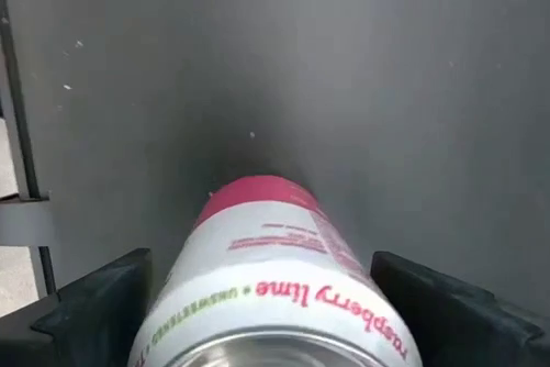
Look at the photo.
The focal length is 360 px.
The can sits 60 mm from the camera.
